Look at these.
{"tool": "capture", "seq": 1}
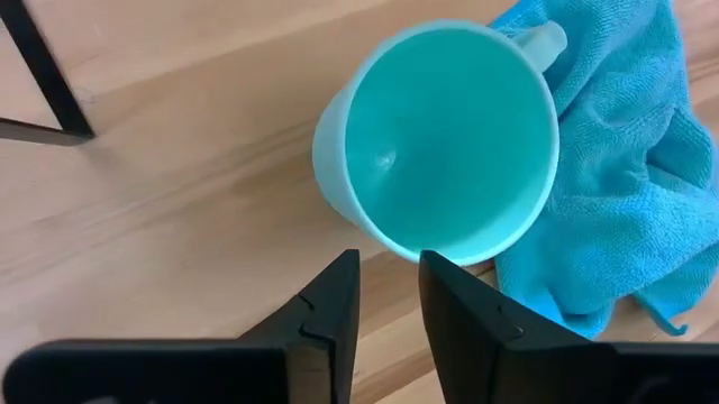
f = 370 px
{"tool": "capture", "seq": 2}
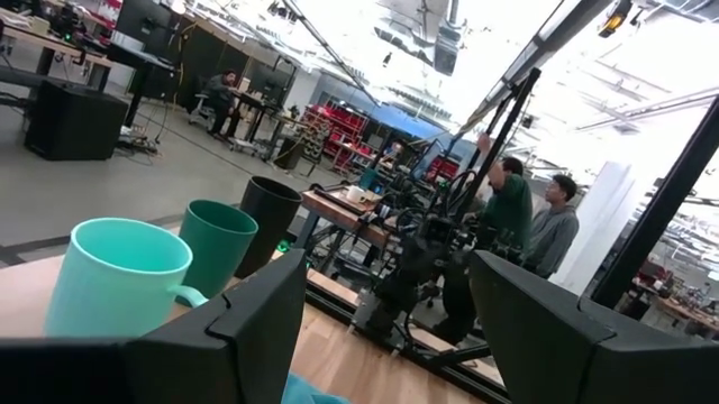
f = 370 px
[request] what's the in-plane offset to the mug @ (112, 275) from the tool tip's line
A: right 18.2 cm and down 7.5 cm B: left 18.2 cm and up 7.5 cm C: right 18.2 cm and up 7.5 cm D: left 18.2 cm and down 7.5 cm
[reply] D
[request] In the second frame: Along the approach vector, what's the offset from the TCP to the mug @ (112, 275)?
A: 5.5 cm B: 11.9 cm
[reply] B
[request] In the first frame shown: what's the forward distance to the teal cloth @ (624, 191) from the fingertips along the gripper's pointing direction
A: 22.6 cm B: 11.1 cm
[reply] B
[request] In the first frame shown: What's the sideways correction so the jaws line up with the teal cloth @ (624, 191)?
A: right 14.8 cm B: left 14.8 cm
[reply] A
